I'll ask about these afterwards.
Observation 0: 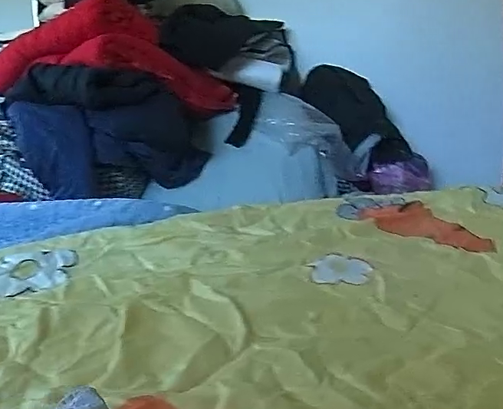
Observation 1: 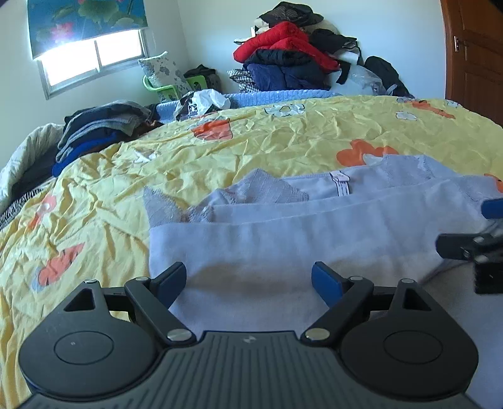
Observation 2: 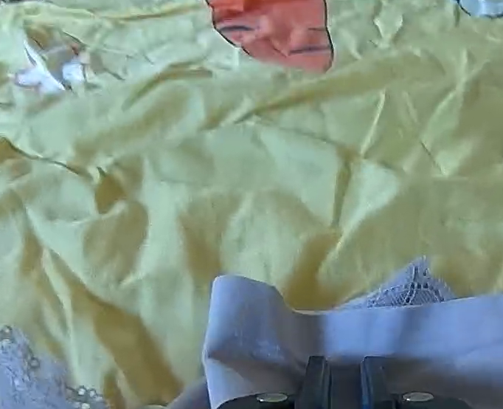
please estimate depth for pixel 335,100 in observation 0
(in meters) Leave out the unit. 1.87
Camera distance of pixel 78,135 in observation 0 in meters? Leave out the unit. 1.36
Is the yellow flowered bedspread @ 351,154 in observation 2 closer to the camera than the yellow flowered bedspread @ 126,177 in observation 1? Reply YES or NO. YES
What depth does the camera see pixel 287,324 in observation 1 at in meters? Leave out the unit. 0.13
